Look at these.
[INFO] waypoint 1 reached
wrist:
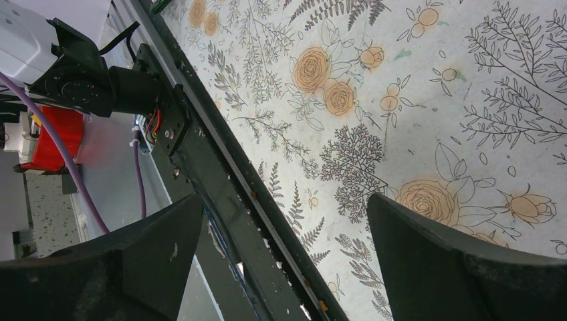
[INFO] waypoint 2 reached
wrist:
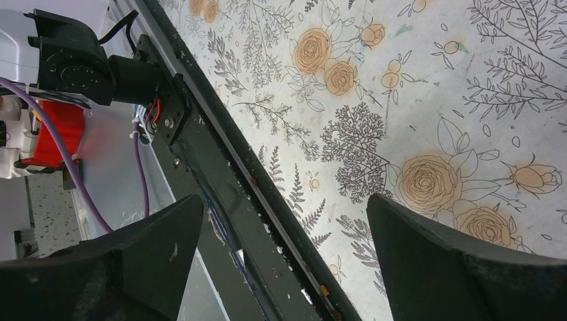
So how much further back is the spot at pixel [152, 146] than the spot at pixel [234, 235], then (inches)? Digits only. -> 5.1
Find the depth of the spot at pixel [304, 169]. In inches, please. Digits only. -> 10.2
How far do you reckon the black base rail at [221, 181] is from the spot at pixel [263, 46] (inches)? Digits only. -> 6.2
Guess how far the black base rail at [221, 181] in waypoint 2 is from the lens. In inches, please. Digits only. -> 13.4
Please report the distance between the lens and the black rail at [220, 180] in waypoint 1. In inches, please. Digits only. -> 13.5
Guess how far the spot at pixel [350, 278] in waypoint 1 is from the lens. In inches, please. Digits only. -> 9.1
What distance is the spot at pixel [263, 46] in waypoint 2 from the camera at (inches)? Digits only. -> 11.6
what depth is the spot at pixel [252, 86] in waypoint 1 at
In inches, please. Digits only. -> 12.1
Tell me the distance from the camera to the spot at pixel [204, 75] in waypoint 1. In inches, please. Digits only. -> 14.4
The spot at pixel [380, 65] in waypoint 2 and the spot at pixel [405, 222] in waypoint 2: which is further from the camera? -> spot at pixel [380, 65] in waypoint 2
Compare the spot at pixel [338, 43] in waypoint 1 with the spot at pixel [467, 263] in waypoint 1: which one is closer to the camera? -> spot at pixel [467, 263] in waypoint 1
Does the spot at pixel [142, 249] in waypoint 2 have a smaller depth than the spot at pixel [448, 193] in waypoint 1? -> yep
